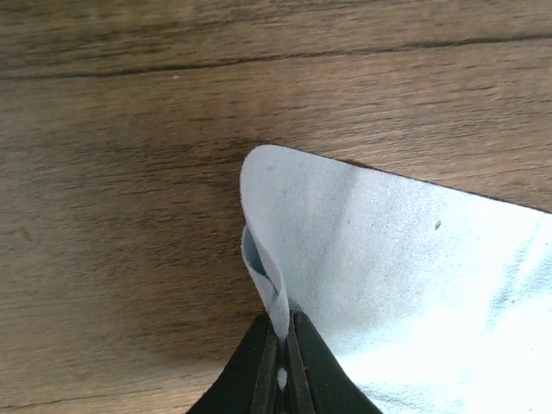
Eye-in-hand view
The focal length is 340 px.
(1) Is the point at 315,369 nearer to the camera than the point at 250,323, or the other way round? Answer in JSON.
Solution: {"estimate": "point at 315,369"}
(2) How far back from the lens is the point at 121,170, in metres? Answer in JSON.
Solution: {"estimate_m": 0.077}
(3) Camera-to-point at 116,146 range, in metres? Answer in JSON.
Solution: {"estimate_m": 0.075}
(4) Please tell me the depth of the point at 450,231 as seen from the camera. (Unit: metres) Answer in JSON.
Solution: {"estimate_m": 0.089}
(5) Work out how far the point at 365,317 is from the camera's viewpoint. (Unit: metres) Answer in JSON.
Solution: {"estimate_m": 0.095}
(6) Looking at this photo, what's the depth of the point at 394,360, in metres? Answer in JSON.
Solution: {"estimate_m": 0.101}
(7) The point at 250,323 from the point at 450,231, distance, in metres? Answer in JSON.
Solution: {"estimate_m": 0.060}
